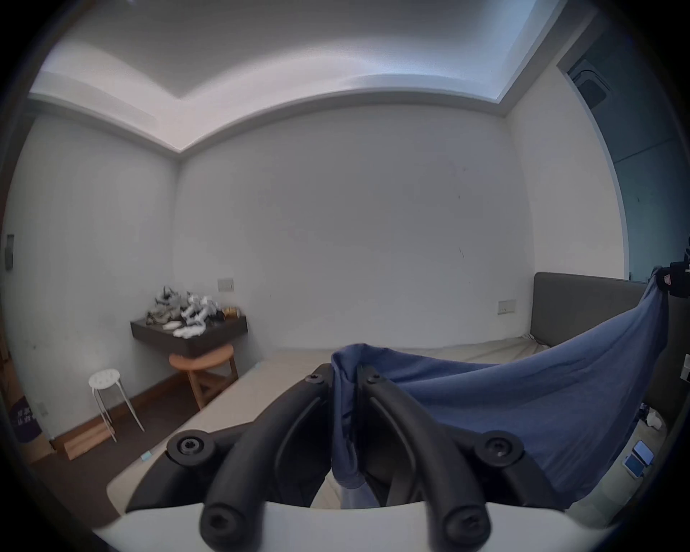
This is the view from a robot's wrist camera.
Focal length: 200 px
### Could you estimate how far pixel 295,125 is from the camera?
The depth is 1301 millimeters.

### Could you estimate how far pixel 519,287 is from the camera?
The depth is 1151 millimeters.

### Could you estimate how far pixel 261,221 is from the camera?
The depth is 1409 millimeters.

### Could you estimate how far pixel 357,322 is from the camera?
The depth is 1359 millimeters.

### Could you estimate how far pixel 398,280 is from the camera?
The depth is 1296 millimeters.

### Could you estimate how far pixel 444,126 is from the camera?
The depth is 1134 millimeters.

